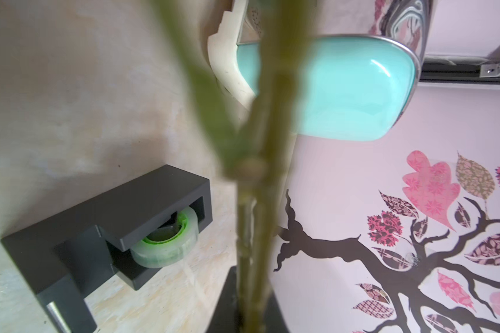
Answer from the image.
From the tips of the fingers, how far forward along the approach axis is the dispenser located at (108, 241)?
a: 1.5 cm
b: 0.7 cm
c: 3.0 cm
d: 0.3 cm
c

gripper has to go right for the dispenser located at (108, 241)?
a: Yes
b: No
b

